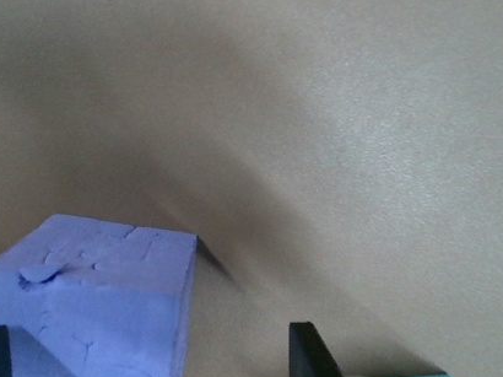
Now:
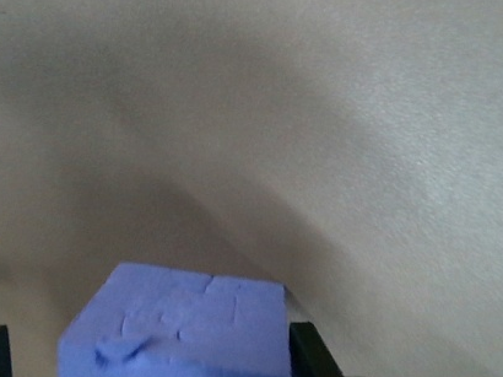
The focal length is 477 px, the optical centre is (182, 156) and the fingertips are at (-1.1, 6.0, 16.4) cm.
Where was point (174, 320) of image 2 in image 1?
[93, 256]
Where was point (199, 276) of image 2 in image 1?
[123, 226]
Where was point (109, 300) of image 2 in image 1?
[38, 239]
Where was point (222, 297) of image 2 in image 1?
[140, 242]
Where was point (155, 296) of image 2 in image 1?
[80, 238]
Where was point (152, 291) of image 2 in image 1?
[78, 235]
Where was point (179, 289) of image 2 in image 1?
[103, 234]
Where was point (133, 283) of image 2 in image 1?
[62, 228]
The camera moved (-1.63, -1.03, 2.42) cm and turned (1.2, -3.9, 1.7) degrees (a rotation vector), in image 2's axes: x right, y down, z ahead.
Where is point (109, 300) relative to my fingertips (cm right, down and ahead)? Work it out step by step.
Match in image 1: (38, 239)
Lens distortion: small
With the camera's turn undone = (38, 239) rotated by (-1.2, 3.9, -1.7) degrees = (75, 251)
Parallax in y = 251 − 300 = -49 px
Pixels from centre = 251 − 156 = 95 px
Depth = (focal length × move down − pixels from centre × move ahead) / parallax = (477 × (-1.03) − 95 × 2.42) / (-49) = (-491.31 − 229.9) / (-49) = -721.21 / (-49) = 14.7 cm
Right of the camera = (x − centre x) × depth / focal length = (109 − 182) × 14.7 / 477 = -2.2 cm
Down from the camera = (y − centre y) × depth / focal length = (300 − 156) × 14.7 / 477 = 4.4 cm
Offset = (right, down, depth) − fingertips = (-2.2, 4.4, 14.7) − (-1.1, 6.0, 16.4) = (-1.1, -1.6, -1.7) cm
Would the fingertips close on that exact spot? maybe
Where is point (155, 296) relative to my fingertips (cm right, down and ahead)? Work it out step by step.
Match in image 1: (80, 238)
Lens distortion: small
With the camera's turn undone = (80, 238) rotated by (-1.2, 3.9, -1.7) degrees = (116, 250)
Parallax in y = 250 − 296 = -46 px
Pixels from centre = 250 − 156 = 94 px
Depth = (focal length × move down − pixels from centre × move ahead) / parallax = (477 × (-1.03) − 94 × 2.42) / (-46) = (-491.31 − 227.48) / (-46) = -718.79 / (-46) = 15.6 cm
Right of the camera = (x − centre x) × depth / focal length = (155 − 182) × 15.6 / 477 = -0.9 cm
Down from the camera = (y − centre y) × depth / focal length = (296 − 156) × 15.6 / 477 = 4.6 cm
Offset = (right, down, depth) − fingertips = (-0.9, 4.6, 15.6) − (-1.1, 6.0, 16.4) = (0.2, -1.4, -0.8) cm
Would the fingertips close on that exact spot? maybe
